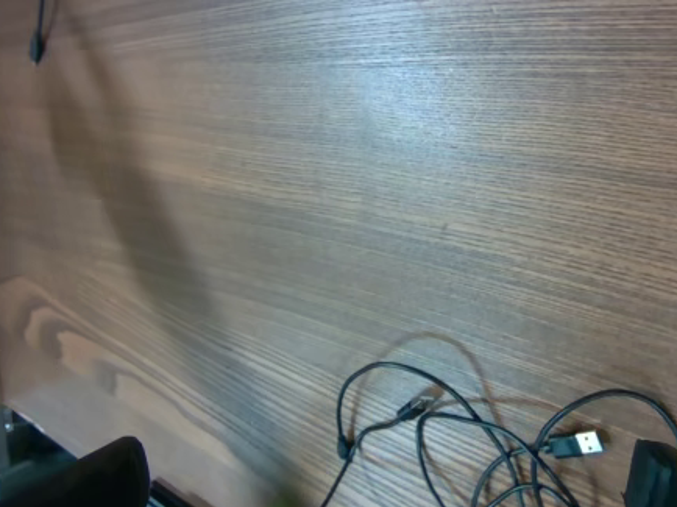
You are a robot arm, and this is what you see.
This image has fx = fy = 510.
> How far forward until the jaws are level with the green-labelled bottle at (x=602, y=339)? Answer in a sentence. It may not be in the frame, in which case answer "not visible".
not visible
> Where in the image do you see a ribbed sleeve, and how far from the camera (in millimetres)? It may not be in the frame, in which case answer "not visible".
not visible
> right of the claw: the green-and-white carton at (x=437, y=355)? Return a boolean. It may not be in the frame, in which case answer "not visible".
not visible
